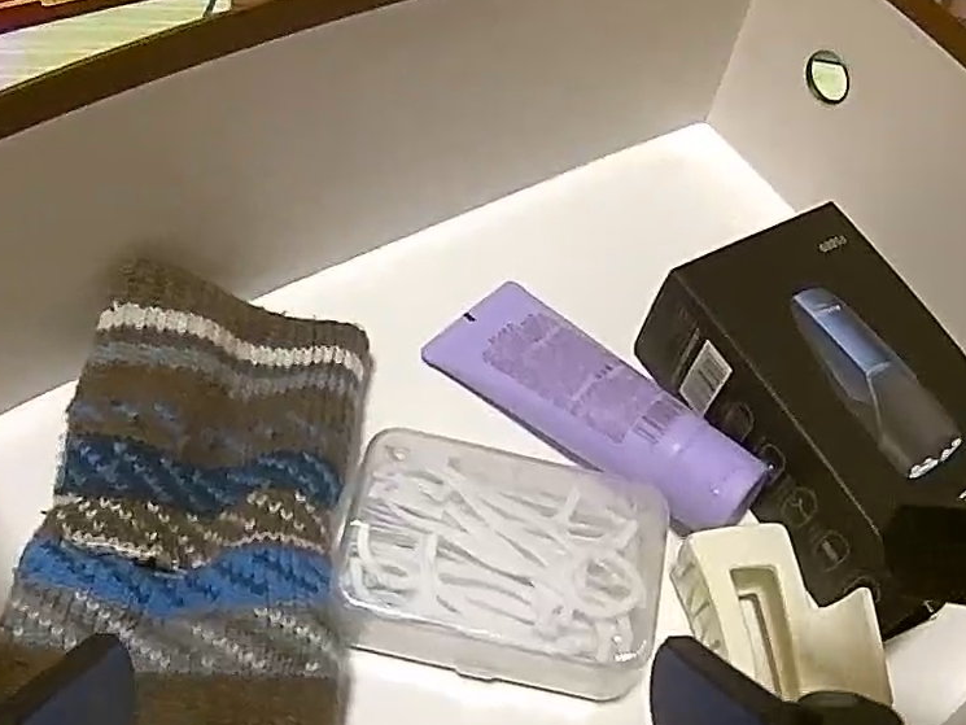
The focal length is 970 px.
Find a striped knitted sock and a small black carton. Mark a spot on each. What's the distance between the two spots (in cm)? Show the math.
Striped knitted sock: at (213, 419), depth ≈ 26.6 cm
Small black carton: at (790, 337), depth ≈ 27.2 cm
Gap in the image plane ≈ 17.1 cm
Depth gap = 27.2 - 26.6 = 0.6 cm
Total distance = sqrt(gap in the image plane^2 + depth gap^2) = sqrt(17.1^2 + 0.6^2) = 17.1 cm
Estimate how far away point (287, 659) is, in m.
0.229
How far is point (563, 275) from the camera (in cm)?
33.4
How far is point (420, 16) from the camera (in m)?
0.253
